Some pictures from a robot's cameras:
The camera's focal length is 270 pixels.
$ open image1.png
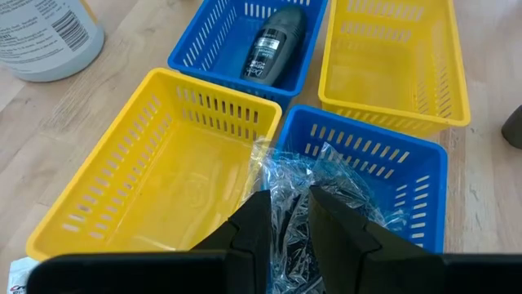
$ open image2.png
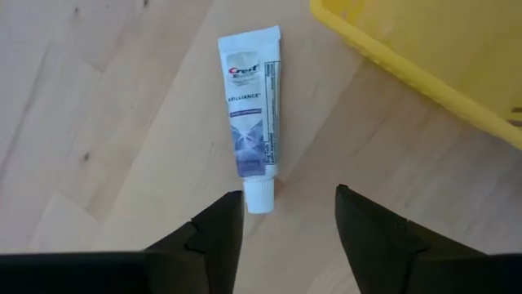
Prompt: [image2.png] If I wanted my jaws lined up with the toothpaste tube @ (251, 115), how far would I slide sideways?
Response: left by 0.7 inches

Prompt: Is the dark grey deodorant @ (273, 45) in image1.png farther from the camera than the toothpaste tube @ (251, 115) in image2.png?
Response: yep

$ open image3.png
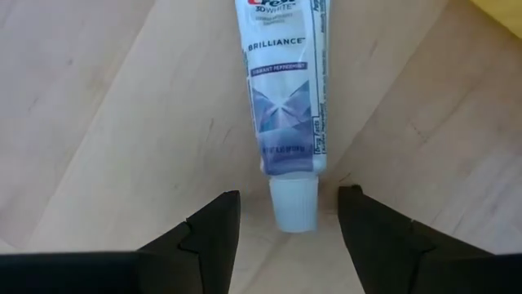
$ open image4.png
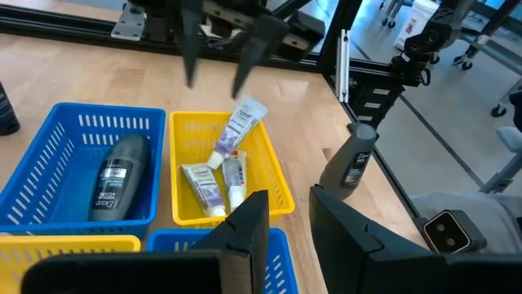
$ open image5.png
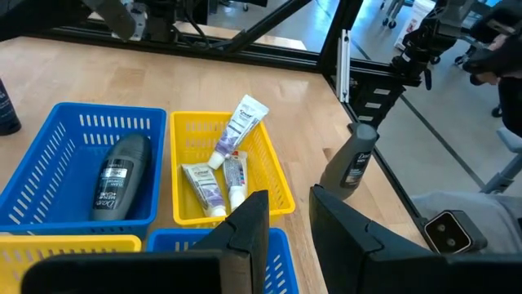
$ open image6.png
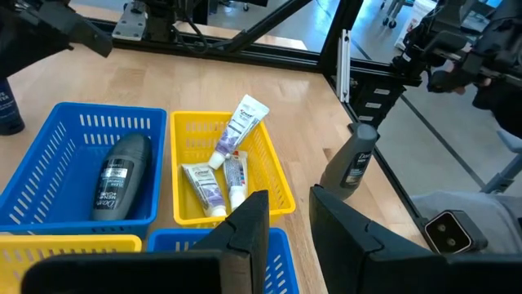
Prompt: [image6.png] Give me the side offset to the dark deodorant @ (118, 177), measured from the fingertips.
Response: left by 6.0 inches

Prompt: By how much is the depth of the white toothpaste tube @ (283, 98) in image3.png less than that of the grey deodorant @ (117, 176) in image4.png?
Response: 7.1 inches

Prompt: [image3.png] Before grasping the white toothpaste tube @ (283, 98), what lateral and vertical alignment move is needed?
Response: left by 0.2 inches, up by 1.7 inches

